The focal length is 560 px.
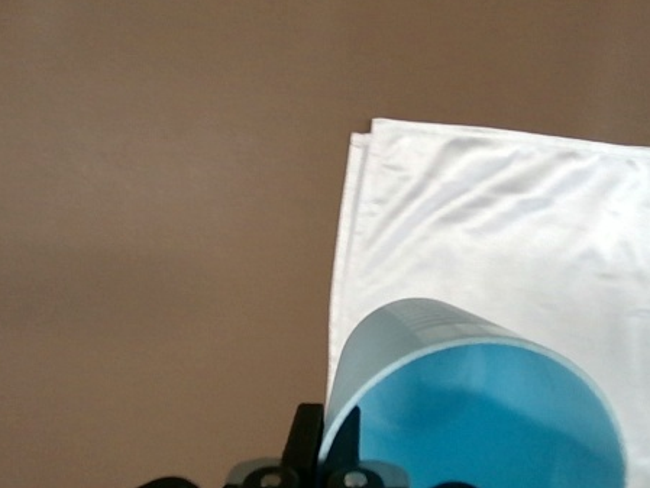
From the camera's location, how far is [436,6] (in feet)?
1.654

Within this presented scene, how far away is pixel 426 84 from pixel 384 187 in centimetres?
10.2

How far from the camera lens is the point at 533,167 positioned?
0.501 meters

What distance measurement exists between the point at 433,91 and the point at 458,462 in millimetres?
382

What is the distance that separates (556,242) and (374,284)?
173 mm

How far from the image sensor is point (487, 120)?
0.504 m

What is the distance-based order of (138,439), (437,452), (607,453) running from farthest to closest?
(138,439) > (437,452) > (607,453)

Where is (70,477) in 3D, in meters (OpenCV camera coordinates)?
(-0.238, 0.218, 0.539)

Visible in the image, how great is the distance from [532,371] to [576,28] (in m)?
0.427

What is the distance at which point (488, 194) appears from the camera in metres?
0.504

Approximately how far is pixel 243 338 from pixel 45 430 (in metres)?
0.205

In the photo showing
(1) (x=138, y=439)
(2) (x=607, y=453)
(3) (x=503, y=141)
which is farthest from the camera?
(1) (x=138, y=439)

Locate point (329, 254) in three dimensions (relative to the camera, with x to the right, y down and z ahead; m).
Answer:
(0.005, 0.009, 0.518)

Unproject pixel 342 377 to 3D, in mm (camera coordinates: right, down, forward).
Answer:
(5, 38, 162)

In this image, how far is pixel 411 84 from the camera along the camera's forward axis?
1.665 feet

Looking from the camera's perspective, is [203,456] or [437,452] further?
[203,456]

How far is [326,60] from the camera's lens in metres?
0.511

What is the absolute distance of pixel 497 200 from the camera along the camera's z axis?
1.654 feet

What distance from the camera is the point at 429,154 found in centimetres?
50.5

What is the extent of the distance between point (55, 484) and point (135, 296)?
19.3 centimetres

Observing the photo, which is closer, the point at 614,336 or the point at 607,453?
the point at 607,453

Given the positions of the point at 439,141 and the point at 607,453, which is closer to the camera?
the point at 607,453

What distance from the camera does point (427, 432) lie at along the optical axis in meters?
0.211
